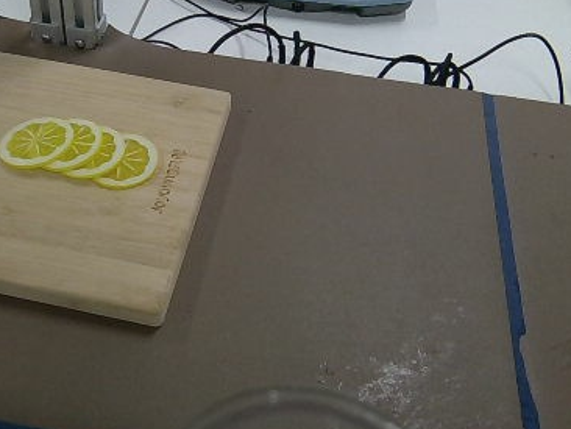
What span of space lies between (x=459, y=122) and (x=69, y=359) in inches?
15.64

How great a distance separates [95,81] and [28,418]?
30.3 cm

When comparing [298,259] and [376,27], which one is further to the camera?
[376,27]

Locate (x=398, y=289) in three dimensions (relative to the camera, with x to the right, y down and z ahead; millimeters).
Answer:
(79, 52, 526)

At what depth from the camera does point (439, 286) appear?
1.747 feet

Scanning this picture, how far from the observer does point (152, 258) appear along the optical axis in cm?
49.5

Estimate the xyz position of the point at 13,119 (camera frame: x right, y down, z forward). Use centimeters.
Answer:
(-22.3, -7.8, 57.1)

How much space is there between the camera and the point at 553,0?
40.56 inches

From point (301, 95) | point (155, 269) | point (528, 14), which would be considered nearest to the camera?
point (155, 269)

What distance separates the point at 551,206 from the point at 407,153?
0.392 ft

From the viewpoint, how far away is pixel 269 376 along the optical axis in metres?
0.47

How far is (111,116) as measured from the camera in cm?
58.7

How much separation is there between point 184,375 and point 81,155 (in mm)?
190

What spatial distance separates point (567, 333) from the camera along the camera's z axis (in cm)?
51.9

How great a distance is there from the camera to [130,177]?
0.54 m

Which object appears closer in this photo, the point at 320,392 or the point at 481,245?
the point at 320,392

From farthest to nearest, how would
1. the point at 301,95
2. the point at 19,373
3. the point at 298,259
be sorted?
the point at 301,95, the point at 298,259, the point at 19,373

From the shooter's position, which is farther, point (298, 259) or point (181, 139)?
point (181, 139)

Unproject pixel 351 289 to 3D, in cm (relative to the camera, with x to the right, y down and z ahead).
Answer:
(4.6, 5.2, 52.0)

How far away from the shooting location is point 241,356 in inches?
18.65

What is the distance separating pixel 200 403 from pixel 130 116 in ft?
0.84

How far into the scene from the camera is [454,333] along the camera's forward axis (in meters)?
0.51

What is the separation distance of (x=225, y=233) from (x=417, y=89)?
25.7 centimetres
